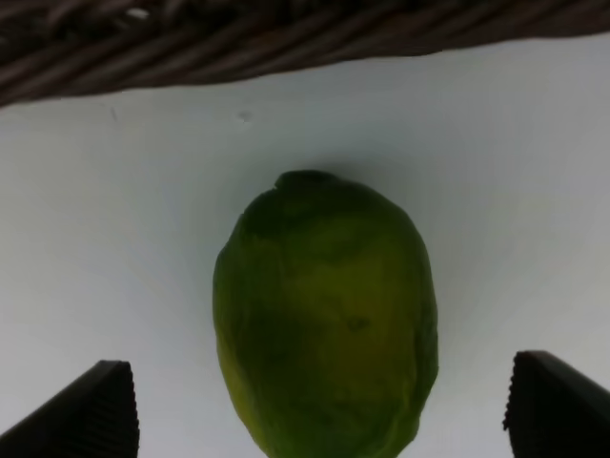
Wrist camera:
Now find how far pixel (231, 145) is from pixel (82, 266). Measure in metres. 0.059
How far away does pixel (299, 139) sit from the point where this was shot? Measure in metres. 0.174
What is the Euclidean distance between pixel (105, 119) and pixel (306, 160)? Measure in metres. 0.062
Please determine how far apart pixel (299, 139) and pixel (468, 91) are. Measure in metres. 0.052
What is the depth value of pixel (105, 119)? Measure in metres. 0.176
